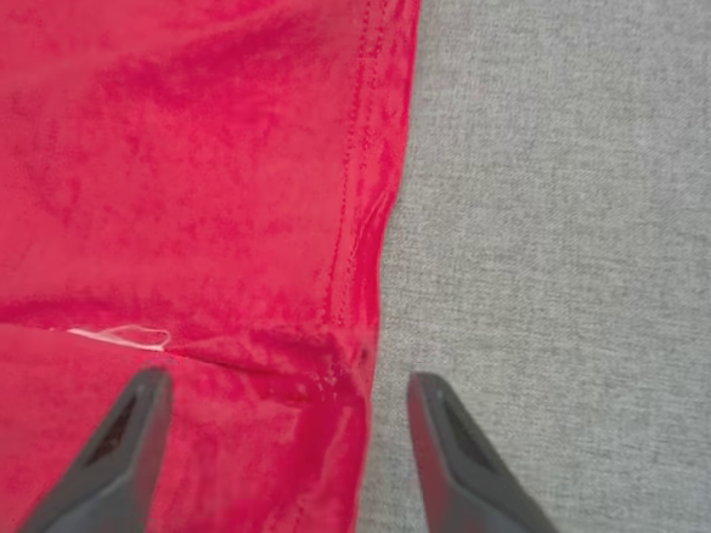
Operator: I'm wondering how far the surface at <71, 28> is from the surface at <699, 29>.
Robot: Straight line: 20.1 centimetres.
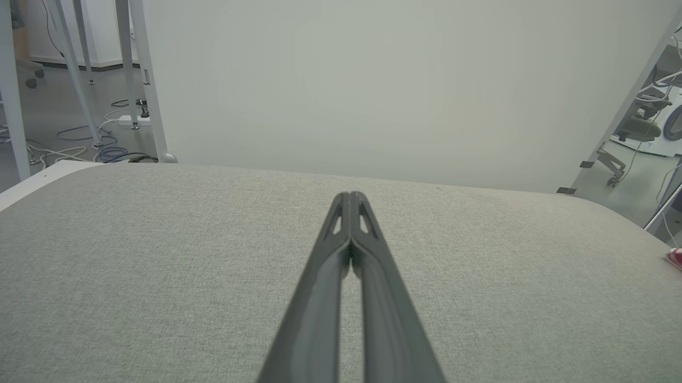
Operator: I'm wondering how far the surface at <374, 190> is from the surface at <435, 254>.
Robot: Straight line: 15.9 centimetres.
